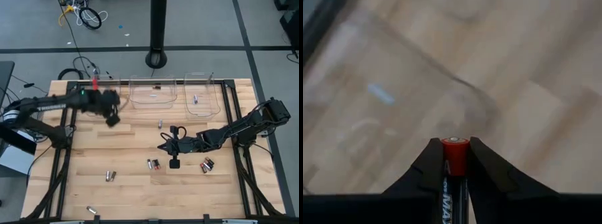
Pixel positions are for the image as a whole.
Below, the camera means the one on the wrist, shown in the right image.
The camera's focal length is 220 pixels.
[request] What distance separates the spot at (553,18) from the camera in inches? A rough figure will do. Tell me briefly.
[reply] The camera is 10 inches from the spot at (553,18).
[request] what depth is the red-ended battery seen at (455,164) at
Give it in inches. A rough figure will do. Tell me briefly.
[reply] The depth is 4 inches.
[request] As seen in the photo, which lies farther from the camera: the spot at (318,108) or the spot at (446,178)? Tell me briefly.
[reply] The spot at (318,108) sits farther back.
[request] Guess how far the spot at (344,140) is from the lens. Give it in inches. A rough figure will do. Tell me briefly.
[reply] 11 inches.
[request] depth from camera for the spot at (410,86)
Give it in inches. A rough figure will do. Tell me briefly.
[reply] The spot at (410,86) sits about 10 inches away.
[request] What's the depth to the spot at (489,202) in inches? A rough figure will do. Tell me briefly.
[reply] It's roughly 3 inches from the lens.
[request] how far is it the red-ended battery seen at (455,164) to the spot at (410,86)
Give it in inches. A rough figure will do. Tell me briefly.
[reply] Close to 7 inches.
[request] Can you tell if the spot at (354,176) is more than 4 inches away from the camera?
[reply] Yes.
